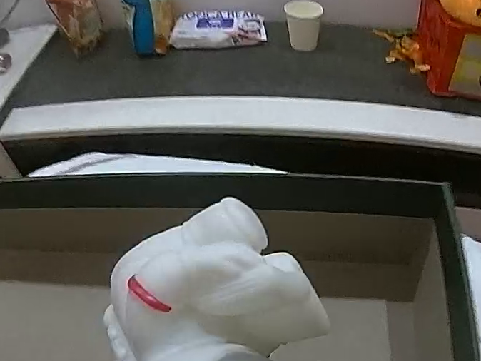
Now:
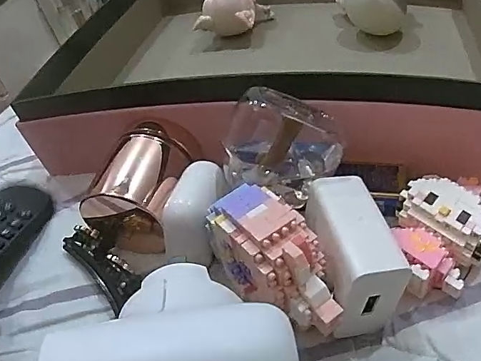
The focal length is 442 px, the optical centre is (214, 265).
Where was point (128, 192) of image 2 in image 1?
out of view
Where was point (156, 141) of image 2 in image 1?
out of view
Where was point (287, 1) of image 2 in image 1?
[81, 277]
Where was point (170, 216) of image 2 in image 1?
out of view
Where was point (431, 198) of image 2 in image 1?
out of view
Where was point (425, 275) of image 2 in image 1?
out of view
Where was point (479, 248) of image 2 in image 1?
out of view
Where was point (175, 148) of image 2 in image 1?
out of view
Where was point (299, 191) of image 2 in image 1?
out of view
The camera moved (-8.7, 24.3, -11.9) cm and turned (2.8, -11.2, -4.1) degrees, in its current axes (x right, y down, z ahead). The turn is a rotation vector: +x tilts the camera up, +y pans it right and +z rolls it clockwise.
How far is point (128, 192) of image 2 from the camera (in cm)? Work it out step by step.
In image 1: out of view, so can't triangulate
Depth by eye: about 18.8 cm
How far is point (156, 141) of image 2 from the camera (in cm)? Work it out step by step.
In image 1: out of view, so can't triangulate
Depth by eye: about 20.3 cm
